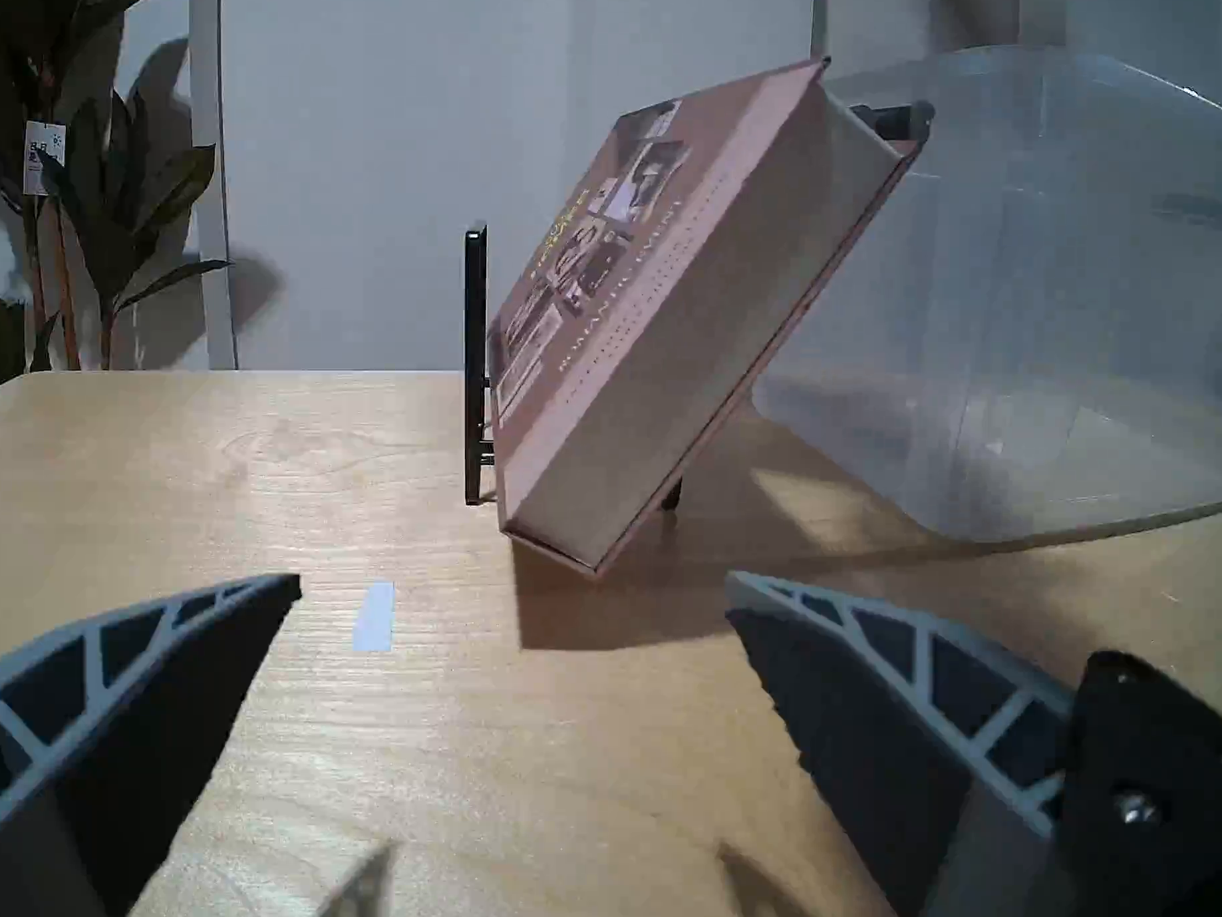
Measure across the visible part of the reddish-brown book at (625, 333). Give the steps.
Actual span ≈ 17.0 cm
Edge pixels: (497, 509), (821, 65)
Span in the image = √((821 − 497)² + (509 − 65)²) = 550 px
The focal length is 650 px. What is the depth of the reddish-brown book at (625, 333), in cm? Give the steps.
Distance = focal length × actual span ÷ span in the image = 650 × 17.0 ÷ 550 = 20.1 cm
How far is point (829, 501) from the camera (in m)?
0.352
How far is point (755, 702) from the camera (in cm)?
20.6
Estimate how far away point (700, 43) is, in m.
1.300
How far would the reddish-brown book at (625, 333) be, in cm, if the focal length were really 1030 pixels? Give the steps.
Distance = focal length × actual span ÷ span in the image = 1030 × 17.0 ÷ 550 = 31.8 cm
